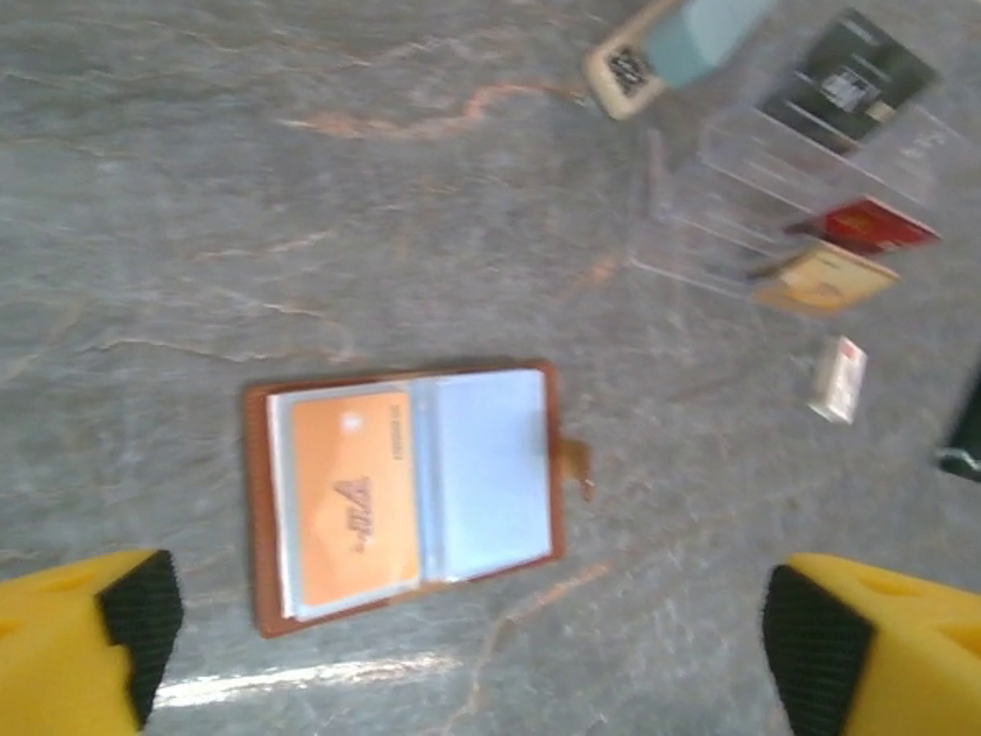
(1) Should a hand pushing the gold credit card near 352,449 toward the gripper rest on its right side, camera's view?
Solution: no
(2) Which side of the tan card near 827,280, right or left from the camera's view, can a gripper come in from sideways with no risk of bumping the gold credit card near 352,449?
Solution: right
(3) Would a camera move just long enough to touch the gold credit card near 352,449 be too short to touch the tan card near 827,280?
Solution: yes
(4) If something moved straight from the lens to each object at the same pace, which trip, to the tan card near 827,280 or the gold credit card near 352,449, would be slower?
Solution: the tan card
